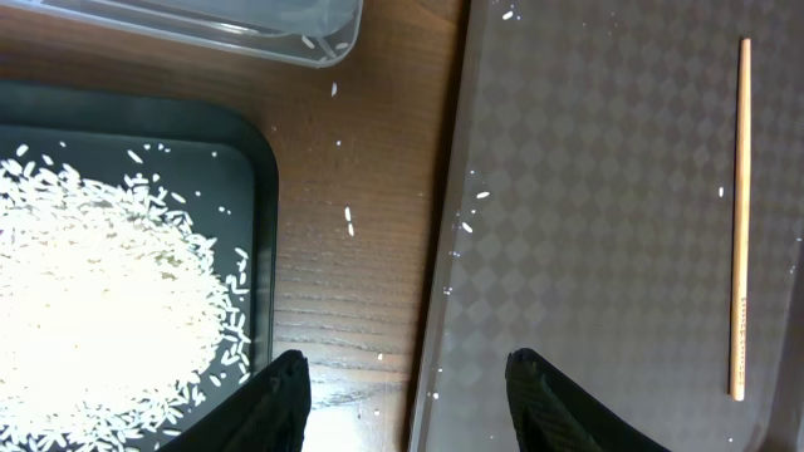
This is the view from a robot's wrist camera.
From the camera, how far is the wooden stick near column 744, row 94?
0.264 metres
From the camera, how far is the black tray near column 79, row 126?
0.160 metres
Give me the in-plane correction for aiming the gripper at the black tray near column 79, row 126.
0.128 metres left, then 0.038 metres up
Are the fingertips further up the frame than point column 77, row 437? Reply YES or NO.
YES
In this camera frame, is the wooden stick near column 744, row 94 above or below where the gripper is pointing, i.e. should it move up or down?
up
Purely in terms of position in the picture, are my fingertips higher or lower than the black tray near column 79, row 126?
lower
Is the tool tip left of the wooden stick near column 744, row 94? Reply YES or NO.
YES
